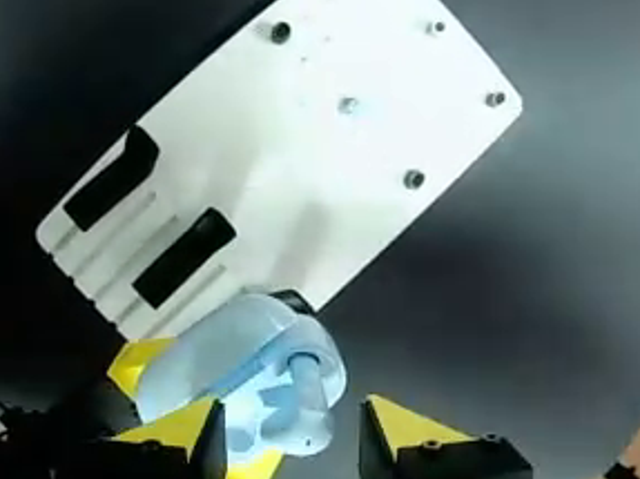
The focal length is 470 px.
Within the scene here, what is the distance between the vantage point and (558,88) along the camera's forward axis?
30.6 centimetres

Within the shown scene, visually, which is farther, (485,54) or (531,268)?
(531,268)

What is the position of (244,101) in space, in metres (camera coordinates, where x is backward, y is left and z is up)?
(-0.270, 0.045, 0.082)

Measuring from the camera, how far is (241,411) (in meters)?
0.121

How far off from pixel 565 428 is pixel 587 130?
0.245 meters

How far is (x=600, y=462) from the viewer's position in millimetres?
353

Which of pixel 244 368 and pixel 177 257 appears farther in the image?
pixel 177 257

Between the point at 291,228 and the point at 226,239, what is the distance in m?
0.048

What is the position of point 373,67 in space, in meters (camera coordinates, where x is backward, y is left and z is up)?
(-0.279, -0.033, 0.106)

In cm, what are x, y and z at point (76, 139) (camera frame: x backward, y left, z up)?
(-26.4, 15.2, 6.3)

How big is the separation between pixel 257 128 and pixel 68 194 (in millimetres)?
127

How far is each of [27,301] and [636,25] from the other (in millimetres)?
526

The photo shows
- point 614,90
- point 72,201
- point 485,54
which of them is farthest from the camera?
point 614,90

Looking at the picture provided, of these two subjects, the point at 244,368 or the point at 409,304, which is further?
the point at 409,304

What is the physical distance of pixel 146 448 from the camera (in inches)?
3.19

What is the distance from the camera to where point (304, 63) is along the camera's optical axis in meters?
0.273

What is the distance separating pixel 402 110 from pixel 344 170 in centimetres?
5.4

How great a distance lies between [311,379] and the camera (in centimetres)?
11.6

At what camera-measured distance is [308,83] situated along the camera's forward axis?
0.274 meters

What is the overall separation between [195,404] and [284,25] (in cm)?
22.9

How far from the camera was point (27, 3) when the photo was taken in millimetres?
247

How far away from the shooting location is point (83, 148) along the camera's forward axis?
26.5 centimetres

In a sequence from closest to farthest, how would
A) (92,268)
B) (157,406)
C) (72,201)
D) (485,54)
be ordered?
1. (157,406)
2. (72,201)
3. (92,268)
4. (485,54)
